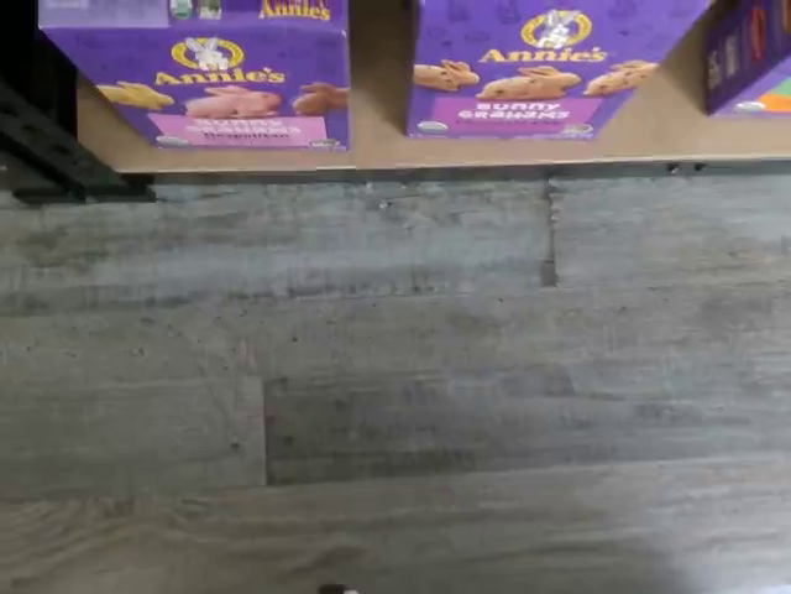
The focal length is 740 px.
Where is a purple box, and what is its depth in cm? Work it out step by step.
Pixel: (202, 73)
Edges: (85, 75), (349, 75)
Size in pixels = 349 - 85 = 264 px
True size ≈ 13.5 cm
Distance from the camera = focal length · true size / size in pixels = 740 · 13.5 / 264 = 37.8 cm
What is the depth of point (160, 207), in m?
0.60
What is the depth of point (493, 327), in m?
0.60
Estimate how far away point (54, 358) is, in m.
0.58
